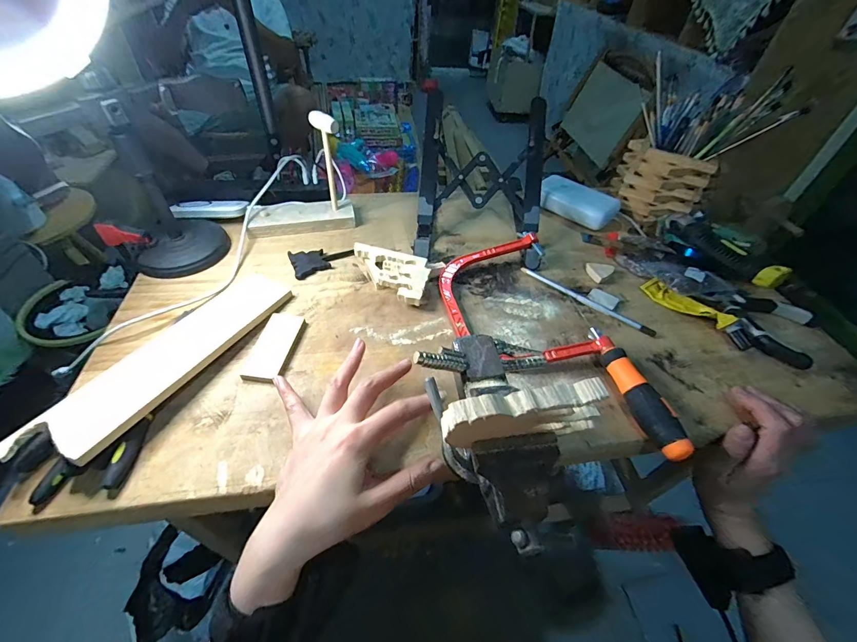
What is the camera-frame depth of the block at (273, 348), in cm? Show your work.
Edges: (291, 314), (256, 381)
Actual size parallel to the image plane ≈ 7.7 cm
Size in the image = √((291 − 256)² + (381 − 314)²) = 76 px
Focal length ≈ 370 px
Depth = focal length × actual size / size in the image = 370 × 7.7 / 76 = 37.5 cm
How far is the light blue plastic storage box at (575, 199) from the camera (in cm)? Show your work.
Edges: (541, 182), (618, 214)
Actual size parallel to the image plane ≈ 12.9 cm
Size in the image = √((618 − 541)² + (214 − 182)²) = 83 px
Depth = focal length × actual size / size in the image = 370 × 12.9 / 83 = 57.5 cm
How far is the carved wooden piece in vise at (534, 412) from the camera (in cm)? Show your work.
Edges: (441, 423), (608, 397)
Actual size parallel to the image plane ≈ 9.5 cm
Size in the image = √((608 − 441)² + (423 − 397)²) = 169 px
Depth = focal length × actual size / size in the image = 370 × 9.5 / 169 = 20.8 cm
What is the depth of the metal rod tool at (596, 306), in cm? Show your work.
Edges: (521, 269), (656, 335)
Actual size parallel to the image plane ≈ 18.4 cm
Size in the image = √((656 − 521)² + (335 − 269)²) = 150 px
Depth = focal length × actual size / size in the image = 370 × 18.4 / 150 = 45.4 cm
